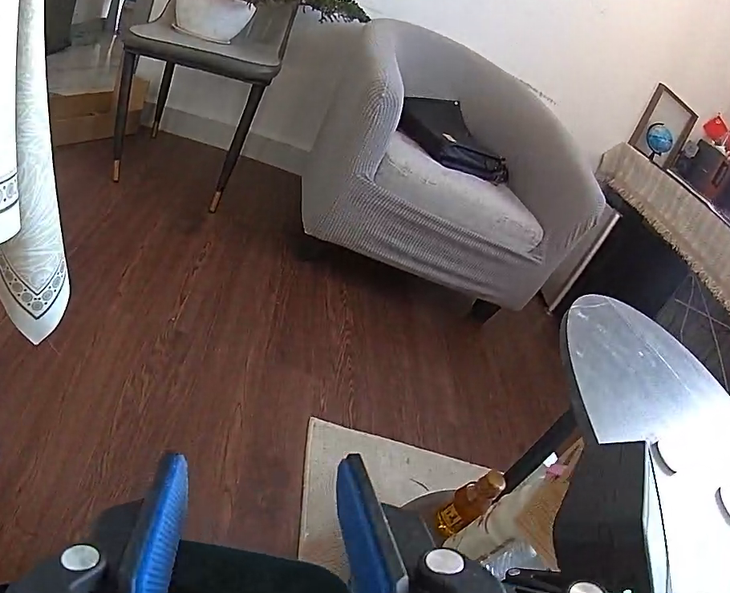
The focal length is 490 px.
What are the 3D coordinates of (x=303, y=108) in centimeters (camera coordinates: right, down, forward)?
(-18.6, -64.3, 159.1)

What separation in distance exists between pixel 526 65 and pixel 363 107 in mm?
895

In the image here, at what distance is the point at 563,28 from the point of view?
145.2 cm

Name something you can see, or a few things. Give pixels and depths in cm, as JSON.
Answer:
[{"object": "grey armchair", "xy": [435, 187], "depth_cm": 112.8}]

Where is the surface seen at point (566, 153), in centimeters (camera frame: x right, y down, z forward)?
(57.3, -39.7, 125.4)

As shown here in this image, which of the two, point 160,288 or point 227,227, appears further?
point 227,227

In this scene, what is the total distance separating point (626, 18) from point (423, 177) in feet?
3.86

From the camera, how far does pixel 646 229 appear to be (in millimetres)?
1582

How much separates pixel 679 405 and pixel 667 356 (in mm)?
104

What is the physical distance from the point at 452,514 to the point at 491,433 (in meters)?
0.49

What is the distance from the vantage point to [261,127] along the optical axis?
162.5 centimetres

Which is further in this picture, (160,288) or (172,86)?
(172,86)

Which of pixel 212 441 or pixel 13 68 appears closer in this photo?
pixel 13 68

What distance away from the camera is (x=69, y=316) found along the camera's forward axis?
80.1 cm

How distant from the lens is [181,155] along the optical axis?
59.06 inches

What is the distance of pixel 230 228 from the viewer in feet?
4.16

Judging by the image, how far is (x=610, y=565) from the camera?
0.11m

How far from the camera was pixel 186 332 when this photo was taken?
2.983 feet
